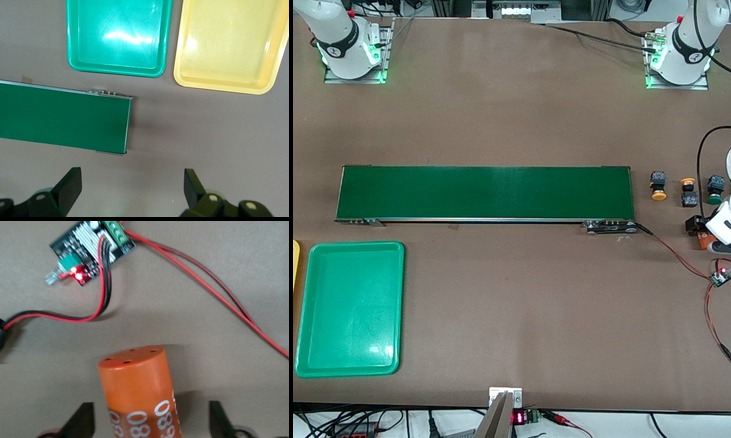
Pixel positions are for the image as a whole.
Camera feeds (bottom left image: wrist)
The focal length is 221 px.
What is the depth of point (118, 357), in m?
0.150
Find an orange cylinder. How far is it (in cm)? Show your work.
Position in the image: (145, 405)
Opposite edges: (109, 414), (174, 400)
Size in pixels = √((174 − 109)² + (414 − 400)²) = 66 px
True size ≈ 4.3 cm
Distance = focal length × true size ÷ size in pixels = 221 × 4.3 ÷ 66 = 14.4 cm
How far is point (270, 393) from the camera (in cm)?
17.2
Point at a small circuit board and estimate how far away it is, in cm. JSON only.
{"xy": [93, 243], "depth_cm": 14.7}
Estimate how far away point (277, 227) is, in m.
0.154
